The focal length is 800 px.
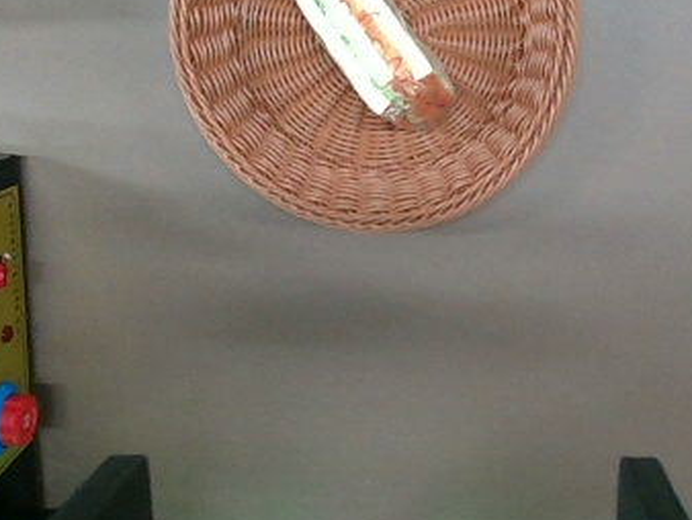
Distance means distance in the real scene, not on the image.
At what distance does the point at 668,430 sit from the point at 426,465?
0.221 metres

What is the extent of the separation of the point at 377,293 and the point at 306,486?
200 millimetres

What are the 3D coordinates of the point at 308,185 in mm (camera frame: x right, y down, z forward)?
(-28, -59, 623)

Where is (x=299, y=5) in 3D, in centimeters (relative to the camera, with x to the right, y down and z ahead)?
(-3.2, -18.4, 57.1)

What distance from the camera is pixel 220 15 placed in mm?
600

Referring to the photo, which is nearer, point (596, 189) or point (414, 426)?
point (596, 189)

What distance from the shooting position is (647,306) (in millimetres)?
659

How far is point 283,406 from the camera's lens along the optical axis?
727 mm

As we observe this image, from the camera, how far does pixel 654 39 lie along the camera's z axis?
23.28 inches

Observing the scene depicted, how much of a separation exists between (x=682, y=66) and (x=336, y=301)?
345 mm

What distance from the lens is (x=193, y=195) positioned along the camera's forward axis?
26.59 inches

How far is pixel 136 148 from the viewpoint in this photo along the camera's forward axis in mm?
668

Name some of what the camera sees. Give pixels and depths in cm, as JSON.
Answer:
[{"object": "basket", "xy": [232, 105], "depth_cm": 61.7}, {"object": "sandwich", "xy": [371, 33], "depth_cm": 51.9}]

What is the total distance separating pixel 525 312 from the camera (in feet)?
2.209

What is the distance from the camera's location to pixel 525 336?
2.233 ft

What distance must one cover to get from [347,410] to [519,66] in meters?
0.336

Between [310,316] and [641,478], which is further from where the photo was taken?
[310,316]

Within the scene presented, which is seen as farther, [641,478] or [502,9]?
[502,9]
